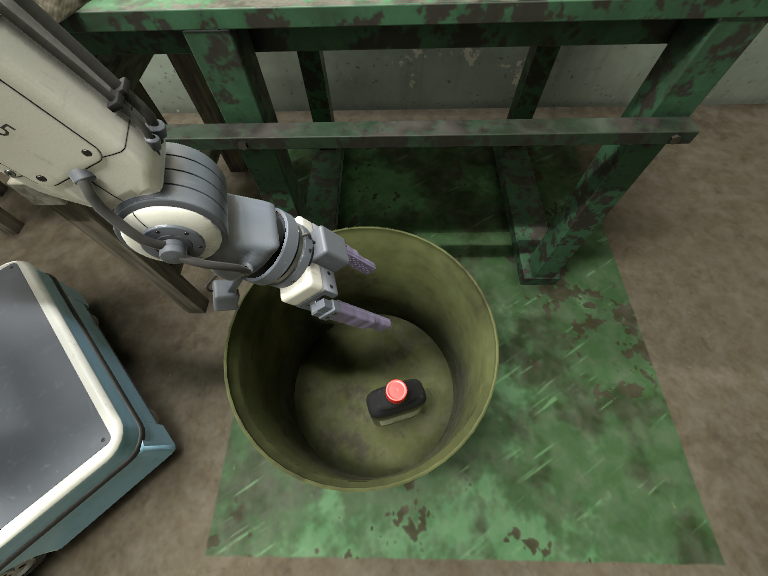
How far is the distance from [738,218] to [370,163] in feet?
3.833

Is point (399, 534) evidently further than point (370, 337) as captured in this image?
No

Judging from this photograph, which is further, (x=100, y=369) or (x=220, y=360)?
(x=220, y=360)

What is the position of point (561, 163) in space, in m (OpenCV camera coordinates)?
(0.611, -0.429, 1.182)

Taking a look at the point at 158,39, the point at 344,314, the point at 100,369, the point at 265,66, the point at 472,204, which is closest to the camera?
the point at 344,314

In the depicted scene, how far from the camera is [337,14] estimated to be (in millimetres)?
392

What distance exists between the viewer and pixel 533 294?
95.1 centimetres

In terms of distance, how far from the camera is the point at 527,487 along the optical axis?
0.736 metres

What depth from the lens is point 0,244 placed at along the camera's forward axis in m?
1.077

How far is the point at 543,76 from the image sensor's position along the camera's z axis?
3.133 feet

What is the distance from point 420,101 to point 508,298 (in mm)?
848

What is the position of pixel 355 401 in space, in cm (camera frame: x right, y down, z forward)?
(-6.8, 27.1, 82.1)

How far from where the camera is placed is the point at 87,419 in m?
0.612

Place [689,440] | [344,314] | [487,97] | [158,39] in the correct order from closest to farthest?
[344,314], [158,39], [689,440], [487,97]

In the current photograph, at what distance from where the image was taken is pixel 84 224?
1.982ft

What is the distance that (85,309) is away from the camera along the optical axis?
882 mm

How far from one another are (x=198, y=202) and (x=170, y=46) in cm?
42.8

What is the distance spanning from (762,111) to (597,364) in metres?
1.297

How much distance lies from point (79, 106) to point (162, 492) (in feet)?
2.826

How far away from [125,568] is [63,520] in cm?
17.3

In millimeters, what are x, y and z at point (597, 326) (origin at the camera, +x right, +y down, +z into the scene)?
(562, 101, 902)

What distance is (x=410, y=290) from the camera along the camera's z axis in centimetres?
74.7

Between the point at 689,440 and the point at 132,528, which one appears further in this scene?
the point at 689,440
